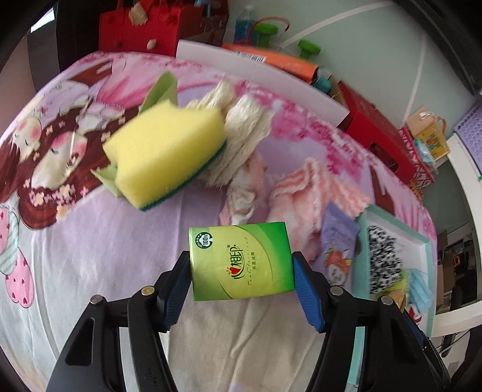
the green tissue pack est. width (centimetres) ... 6.2
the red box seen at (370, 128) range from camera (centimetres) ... 37.0
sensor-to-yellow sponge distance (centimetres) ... 9.2
